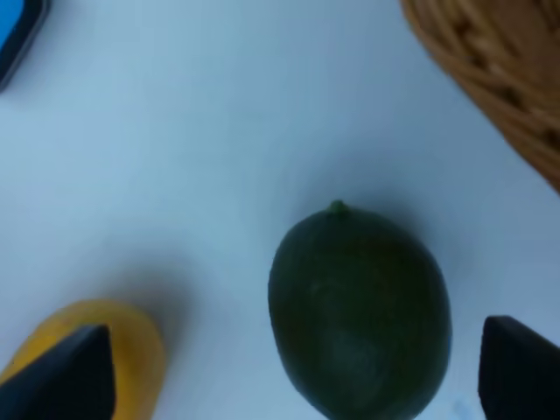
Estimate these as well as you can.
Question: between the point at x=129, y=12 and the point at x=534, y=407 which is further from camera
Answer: point at x=129, y=12

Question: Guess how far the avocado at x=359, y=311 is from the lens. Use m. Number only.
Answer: 0.147

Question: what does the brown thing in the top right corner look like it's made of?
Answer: It looks like woven wicker or a similar plant fiber.

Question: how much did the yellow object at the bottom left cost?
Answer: Can't tell from the photo.

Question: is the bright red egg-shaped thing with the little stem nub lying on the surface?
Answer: The egg-shaped thing with the stem nub is lying on the surface, but it's dark green, not red.

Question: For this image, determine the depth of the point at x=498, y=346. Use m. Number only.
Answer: 0.101

